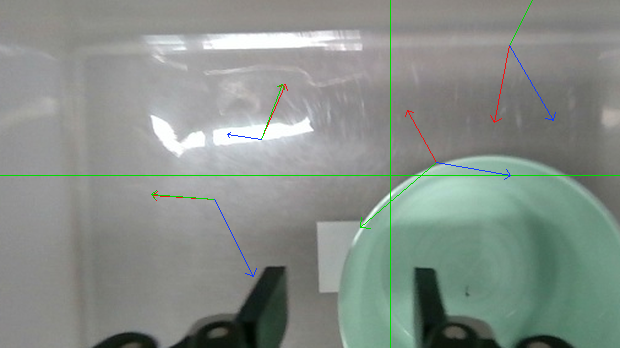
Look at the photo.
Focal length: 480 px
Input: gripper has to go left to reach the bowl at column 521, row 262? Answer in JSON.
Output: {"estimate": false}
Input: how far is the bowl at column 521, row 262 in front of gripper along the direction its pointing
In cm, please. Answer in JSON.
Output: {"estimate_cm": 6.9}
